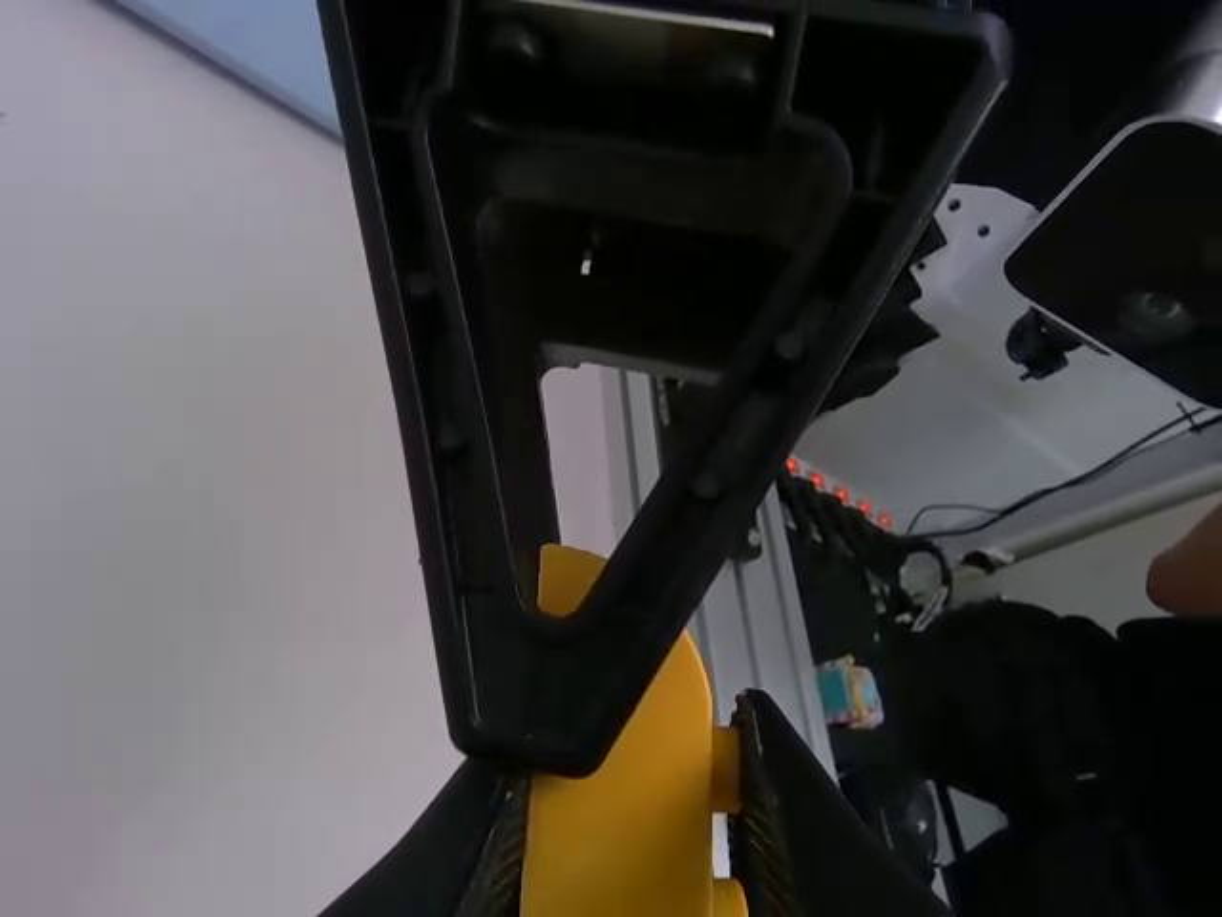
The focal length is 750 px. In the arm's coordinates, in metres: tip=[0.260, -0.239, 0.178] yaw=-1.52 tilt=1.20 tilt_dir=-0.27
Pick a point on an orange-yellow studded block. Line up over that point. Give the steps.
Orange-yellow studded block: pixel (617, 839)
Going straight down, the gripper lands at: (191, 895)
Gap right in the picture ≈ -0.009 m, ignoring height (the point only appears right of the landing spot because of the viewpoint)
Gap up in the picture ≈ -0.015 m, ignoring height (the point only appears above the landing spot because of the viewpoint)
Picture right, in the arm's axes = (cos(yaw), sin(yaw)) = (cos(-1.52), sin(-1.52)) = (0.051, -0.999)
Picture up, in the arm's axes = (-sin(yaw), cos(yaw)) = (0.999, 0.051)
Move = gap right * picture right + gap up * picture up = -0.009 * (0.051, -0.999) + (-0.015) * (0.999, 0.051) = (-0.015, 0.008) m
Target = tip + move = (0.260, -0.239) + (-0.015, 0.008) = (0.245, -0.231) m
Distance to move = sqrt((-0.015)^2 + 0.008^2) = 0.017 m
Lined up to begin with (within 0.02 m)? 0.017 < 0.02, so yes
